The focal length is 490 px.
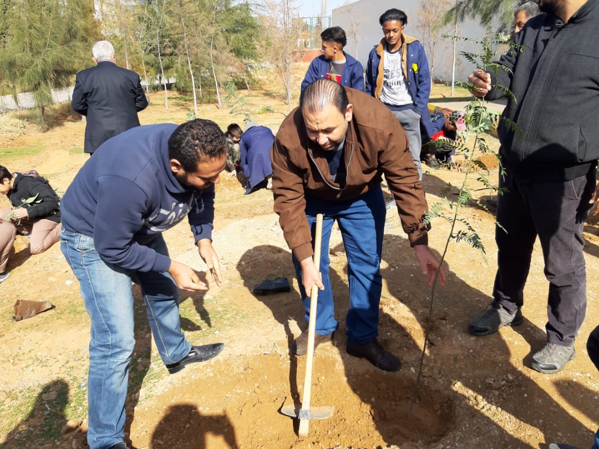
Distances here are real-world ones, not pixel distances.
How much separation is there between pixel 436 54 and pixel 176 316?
22.7m

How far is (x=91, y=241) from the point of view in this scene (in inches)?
93.5

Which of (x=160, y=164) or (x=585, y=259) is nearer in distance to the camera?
(x=160, y=164)

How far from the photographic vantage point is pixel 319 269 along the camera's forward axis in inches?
118

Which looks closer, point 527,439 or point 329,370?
point 527,439

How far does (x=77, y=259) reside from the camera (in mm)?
2407

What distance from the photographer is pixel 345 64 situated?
18.0ft

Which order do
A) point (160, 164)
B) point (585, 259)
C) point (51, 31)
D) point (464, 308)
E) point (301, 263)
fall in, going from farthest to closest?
point (51, 31) → point (585, 259) → point (464, 308) → point (301, 263) → point (160, 164)

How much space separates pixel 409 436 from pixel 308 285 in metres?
1.03

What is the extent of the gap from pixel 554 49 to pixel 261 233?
11.0 ft

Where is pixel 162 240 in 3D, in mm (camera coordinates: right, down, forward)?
(-820, 96, 2953)

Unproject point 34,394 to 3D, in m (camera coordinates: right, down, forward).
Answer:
(-1.66, 1.06, 3.12)

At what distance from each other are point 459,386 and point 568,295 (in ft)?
2.69

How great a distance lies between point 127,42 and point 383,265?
1431 centimetres

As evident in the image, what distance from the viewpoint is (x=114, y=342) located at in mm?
2410

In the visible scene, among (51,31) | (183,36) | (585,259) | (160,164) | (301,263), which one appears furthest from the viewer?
(183,36)

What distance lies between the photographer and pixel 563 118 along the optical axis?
243cm

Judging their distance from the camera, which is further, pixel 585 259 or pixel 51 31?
pixel 51 31

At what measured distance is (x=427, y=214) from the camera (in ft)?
8.23

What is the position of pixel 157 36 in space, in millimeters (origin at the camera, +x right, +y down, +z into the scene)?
(-4651, -6182, 15996)

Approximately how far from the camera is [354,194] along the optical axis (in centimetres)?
272

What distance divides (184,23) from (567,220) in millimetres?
15230

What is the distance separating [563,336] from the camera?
2.85 metres
